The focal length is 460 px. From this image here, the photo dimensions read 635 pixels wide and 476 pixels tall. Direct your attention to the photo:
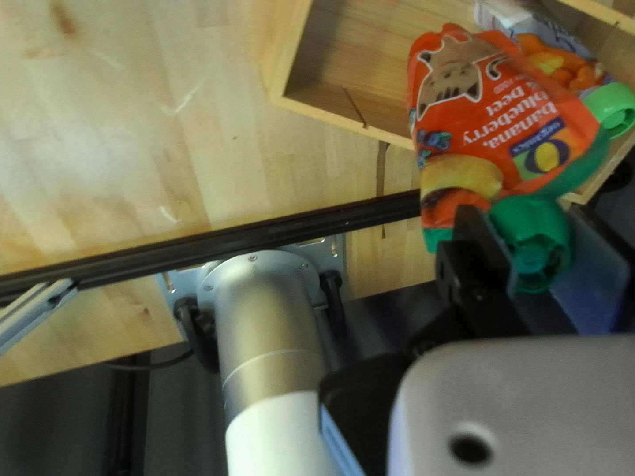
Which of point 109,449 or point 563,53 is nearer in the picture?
point 563,53

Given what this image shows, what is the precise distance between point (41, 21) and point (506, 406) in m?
0.341

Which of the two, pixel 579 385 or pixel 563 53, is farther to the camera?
pixel 563 53

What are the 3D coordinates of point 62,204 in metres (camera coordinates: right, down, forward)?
(-0.205, -0.027, 0.384)

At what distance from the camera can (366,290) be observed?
555 mm

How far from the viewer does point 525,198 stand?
0.151 metres

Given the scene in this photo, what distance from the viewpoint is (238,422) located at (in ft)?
1.254

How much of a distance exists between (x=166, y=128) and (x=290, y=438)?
0.254 metres

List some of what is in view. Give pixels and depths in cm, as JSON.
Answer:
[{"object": "wooden box", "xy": [324, 113], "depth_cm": 31.2}, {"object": "baby food pouch", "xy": [500, 123], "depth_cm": 19.0}]

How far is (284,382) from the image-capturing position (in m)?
0.391

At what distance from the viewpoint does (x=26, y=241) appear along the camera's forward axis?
0.401m

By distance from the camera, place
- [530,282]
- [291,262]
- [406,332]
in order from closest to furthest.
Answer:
1. [530,282]
2. [291,262]
3. [406,332]

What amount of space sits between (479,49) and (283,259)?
0.293 meters

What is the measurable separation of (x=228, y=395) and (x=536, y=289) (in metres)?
0.325

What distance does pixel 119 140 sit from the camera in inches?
14.13

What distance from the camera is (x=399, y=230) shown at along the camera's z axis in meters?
0.498

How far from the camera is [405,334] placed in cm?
79.4

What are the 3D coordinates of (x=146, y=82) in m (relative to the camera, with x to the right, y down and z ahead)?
(-0.121, -0.111, 0.334)
